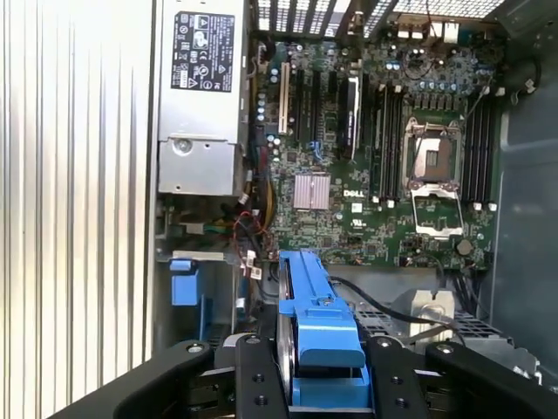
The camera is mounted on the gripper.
does the camera sit more than 600 mm from the power supply at (200, 95) Answer: no
Looking at this photo, what's the depth of the motherboard at (384, 157)? Answer: 447 mm
depth of the point at (206, 404) Answer: 101 mm
From this vantage point, how far off is the point at (67, 181)? Answer: 292 mm
Which of these two is further from the camera: the point at (282, 111), the point at (214, 67)? Answer: the point at (282, 111)
I'm wondering how far the power supply at (200, 95) is from the motherboard at (384, 157). Answer: 259 mm
Depth estimate for the point at (332, 159), please. Answer: 447 mm
